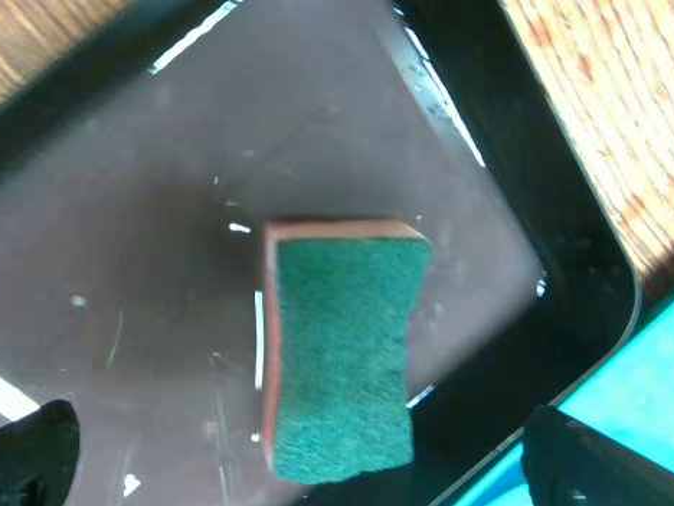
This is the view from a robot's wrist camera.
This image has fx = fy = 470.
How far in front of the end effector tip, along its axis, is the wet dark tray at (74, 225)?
~7.7cm
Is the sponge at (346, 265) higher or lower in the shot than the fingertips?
higher
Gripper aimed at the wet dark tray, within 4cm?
no
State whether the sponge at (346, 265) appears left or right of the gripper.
right
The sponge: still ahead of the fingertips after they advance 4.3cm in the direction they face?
yes
